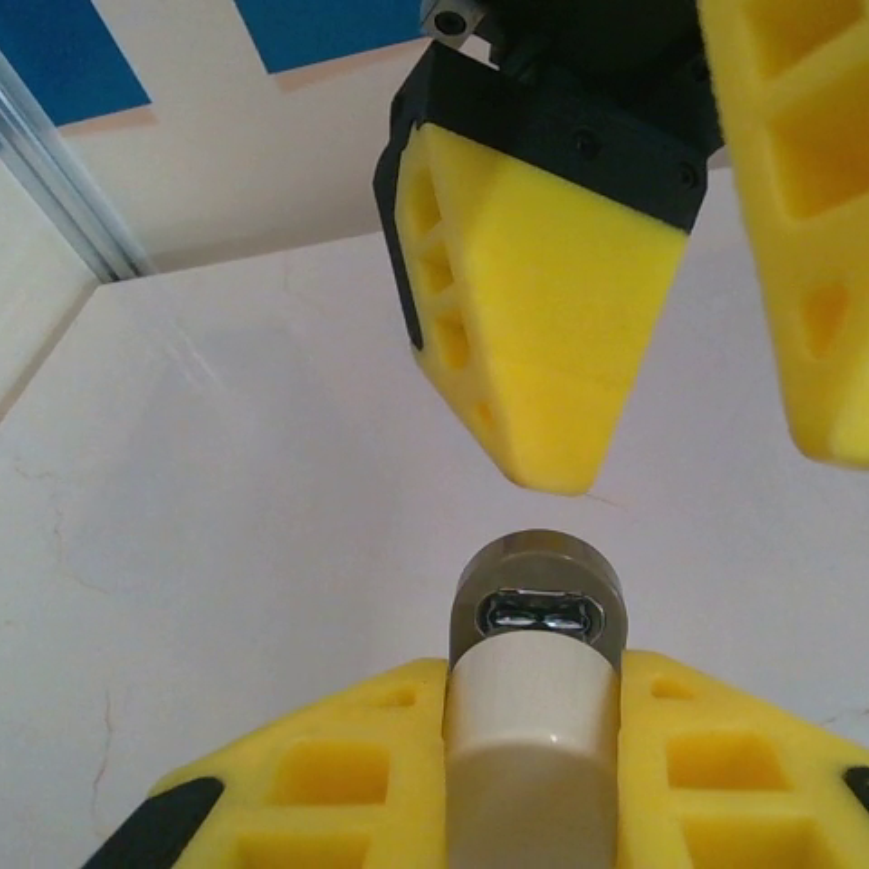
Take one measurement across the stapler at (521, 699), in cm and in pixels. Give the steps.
True size: about 1.9 cm
Edge pixels: (448, 696), (618, 705)
Apparent size = sqrt((618 - 448)^2 + (705 - 696)^2) = 170 px
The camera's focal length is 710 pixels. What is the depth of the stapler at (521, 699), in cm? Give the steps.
Depth = focal length * true size / apparent size = 710 * 1.9 / 170 = 7.9 cm
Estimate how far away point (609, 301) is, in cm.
12.7
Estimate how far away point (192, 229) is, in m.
0.69
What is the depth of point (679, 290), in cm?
47.7
